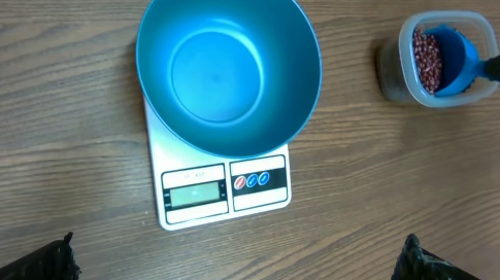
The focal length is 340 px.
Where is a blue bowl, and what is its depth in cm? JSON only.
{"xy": [229, 59], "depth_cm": 35.2}
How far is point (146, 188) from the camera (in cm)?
35.0
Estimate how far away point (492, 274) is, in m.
0.53
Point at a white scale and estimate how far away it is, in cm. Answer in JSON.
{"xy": [212, 188], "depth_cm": 35.6}
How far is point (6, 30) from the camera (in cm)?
31.3
